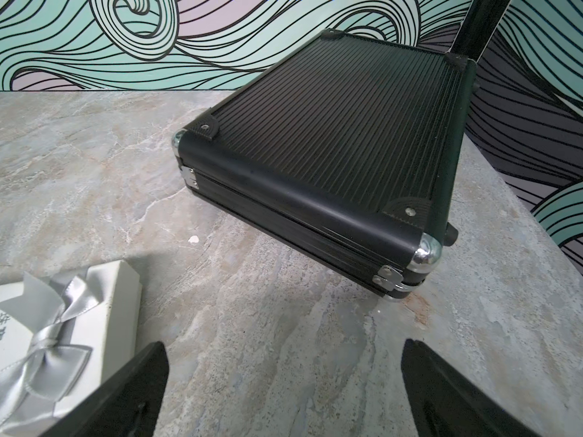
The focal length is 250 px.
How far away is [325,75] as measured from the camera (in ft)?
0.866

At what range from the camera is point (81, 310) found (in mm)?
130

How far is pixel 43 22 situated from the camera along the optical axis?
332mm

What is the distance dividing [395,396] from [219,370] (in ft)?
0.356

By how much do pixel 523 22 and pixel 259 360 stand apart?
1.434 ft

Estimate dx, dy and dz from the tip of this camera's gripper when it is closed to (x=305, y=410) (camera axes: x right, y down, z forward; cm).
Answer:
(1.2, 5.4, 4.9)

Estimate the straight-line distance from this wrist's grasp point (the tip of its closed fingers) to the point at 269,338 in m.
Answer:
0.075

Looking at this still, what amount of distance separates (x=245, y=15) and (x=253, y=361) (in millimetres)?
408

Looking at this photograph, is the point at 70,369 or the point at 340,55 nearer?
the point at 70,369

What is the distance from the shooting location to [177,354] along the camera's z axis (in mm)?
154

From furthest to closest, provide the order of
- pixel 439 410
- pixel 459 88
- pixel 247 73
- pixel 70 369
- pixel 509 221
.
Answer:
1. pixel 247 73
2. pixel 459 88
3. pixel 509 221
4. pixel 70 369
5. pixel 439 410

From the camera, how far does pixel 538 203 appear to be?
281mm

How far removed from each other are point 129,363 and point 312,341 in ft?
0.376

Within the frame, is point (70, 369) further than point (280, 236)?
No

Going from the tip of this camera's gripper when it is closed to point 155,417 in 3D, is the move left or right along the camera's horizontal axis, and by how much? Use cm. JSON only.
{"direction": "left", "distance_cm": 4.8}

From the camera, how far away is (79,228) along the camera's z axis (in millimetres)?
202

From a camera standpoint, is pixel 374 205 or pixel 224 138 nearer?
pixel 374 205

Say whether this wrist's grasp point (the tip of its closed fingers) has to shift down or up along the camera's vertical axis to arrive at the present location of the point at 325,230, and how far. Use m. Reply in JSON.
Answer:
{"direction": "up", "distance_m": 0.042}

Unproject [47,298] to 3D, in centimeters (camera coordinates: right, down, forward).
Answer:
(-13.4, 4.1, 12.9)

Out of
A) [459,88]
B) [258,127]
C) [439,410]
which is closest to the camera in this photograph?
[439,410]

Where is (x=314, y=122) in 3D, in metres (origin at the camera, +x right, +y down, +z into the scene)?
(0.020, -0.076, 0.209)

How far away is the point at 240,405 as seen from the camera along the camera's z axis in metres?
0.142

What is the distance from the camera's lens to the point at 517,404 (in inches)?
6.18

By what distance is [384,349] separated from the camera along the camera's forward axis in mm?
168

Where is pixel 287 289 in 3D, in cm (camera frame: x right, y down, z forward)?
(-0.3, 5.0, 18.6)

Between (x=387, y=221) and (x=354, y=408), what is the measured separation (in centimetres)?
10.4

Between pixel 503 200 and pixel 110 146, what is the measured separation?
432 millimetres
